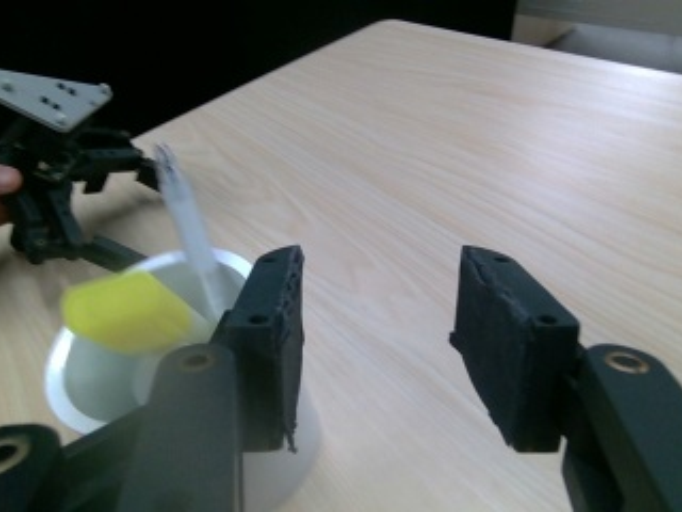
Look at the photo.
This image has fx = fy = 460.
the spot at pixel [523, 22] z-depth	182 cm.
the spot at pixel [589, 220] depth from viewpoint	30 cm.
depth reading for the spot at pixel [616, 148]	35 cm.
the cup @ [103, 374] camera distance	19 cm.
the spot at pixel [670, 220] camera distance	29 cm.
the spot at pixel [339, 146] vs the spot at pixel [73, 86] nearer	The spot at pixel [73, 86].
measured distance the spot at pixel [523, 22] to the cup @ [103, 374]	207 cm.
